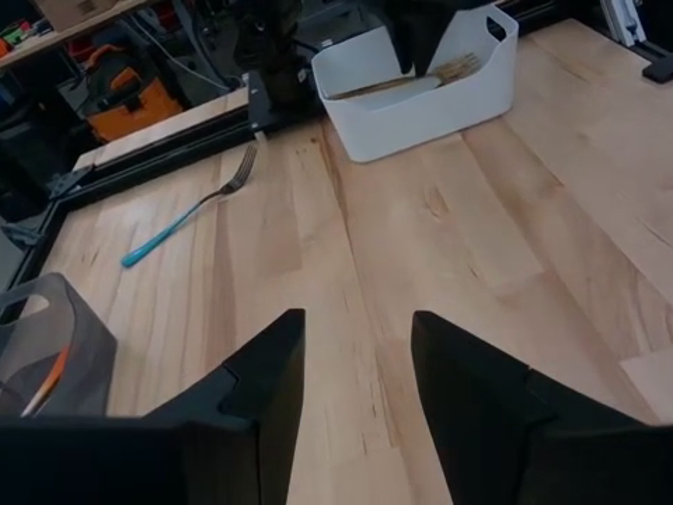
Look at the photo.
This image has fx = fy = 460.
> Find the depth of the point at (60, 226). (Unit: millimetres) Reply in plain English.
Estimated at 621 mm.
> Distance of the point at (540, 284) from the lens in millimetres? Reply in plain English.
I'd estimate 324 mm.
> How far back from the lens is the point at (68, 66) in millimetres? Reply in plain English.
Estimated at 3169 mm.
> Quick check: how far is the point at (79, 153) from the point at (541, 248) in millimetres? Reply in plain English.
Somewhere around 2932 mm.
